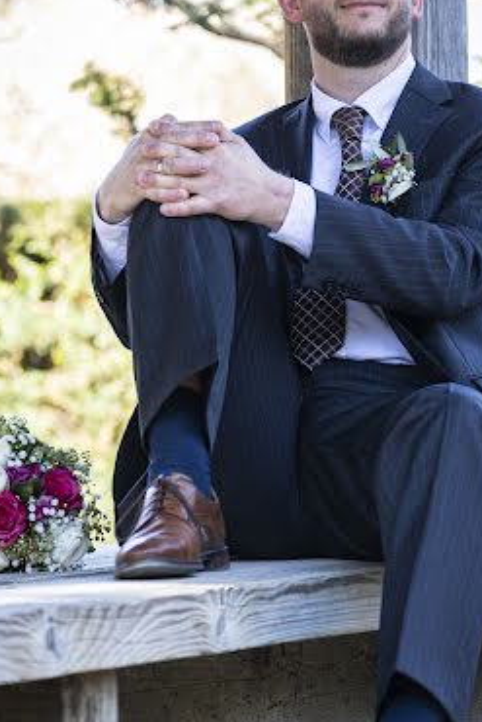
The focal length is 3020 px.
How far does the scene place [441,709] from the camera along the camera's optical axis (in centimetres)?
442

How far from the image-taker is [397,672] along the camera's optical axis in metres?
4.38

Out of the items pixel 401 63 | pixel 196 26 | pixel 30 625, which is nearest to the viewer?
pixel 30 625

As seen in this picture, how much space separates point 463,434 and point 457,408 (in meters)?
0.05

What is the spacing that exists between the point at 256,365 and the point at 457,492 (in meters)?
0.87

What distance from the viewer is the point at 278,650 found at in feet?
17.6

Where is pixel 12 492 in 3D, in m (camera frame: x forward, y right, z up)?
(5.43, -0.41, -0.24)

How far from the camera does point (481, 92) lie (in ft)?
19.2

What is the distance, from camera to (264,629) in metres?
4.66

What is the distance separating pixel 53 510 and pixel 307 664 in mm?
561

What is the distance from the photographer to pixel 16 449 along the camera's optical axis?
5568 mm

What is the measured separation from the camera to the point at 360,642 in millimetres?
5727

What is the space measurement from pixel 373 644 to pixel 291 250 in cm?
96

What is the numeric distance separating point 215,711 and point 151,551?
0.59m

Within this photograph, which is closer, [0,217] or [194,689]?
[194,689]

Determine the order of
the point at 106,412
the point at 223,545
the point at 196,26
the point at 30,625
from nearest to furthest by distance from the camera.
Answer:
the point at 30,625 < the point at 223,545 < the point at 196,26 < the point at 106,412

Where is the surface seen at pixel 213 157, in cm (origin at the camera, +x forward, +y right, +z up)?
(500, -5, 34)

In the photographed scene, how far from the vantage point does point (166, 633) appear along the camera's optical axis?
14.2 feet

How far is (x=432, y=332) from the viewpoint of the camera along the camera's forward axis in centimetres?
528

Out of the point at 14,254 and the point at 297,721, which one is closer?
the point at 297,721

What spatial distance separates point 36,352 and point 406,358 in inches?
331

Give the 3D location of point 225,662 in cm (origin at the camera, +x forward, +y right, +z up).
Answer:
(521, -3, -52)
